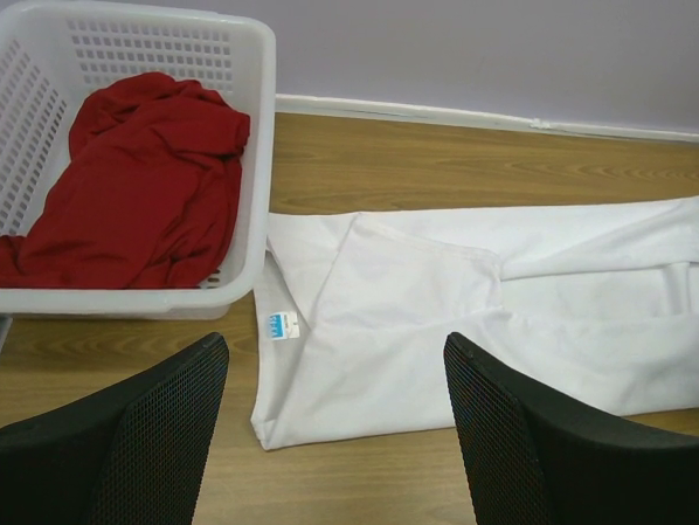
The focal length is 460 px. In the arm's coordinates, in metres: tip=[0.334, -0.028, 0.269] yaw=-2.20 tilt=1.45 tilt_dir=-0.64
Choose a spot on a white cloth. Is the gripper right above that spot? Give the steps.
White cloth: pixel (597, 298)
Spot straight below the gripper: (305, 482)
Error right in the picture ≈ 0.298 m
Error up in the picture ≈ 0.186 m
Picture right, in the arm's axes = (cos(yaw), sin(yaw)) = (cos(-2.20), sin(-2.20)) = (-0.589, -0.808)
Picture up, in the arm's axes = (-sin(yaw), cos(yaw)) = (0.808, -0.589)
Move = error right × picture right + error up × picture up = 0.298 × (-0.589, -0.808) + 0.186 × (0.808, -0.589) = (-0.025, -0.350) m
Target = tip + move = (0.334, -0.028) + (-0.025, -0.350) = (0.309, -0.378) m
Distance to move = √((-0.025)² + (-0.350)²) = 0.351 m
Lined up (within 0.02 m)? 0.351 ≥ 0.02, so no
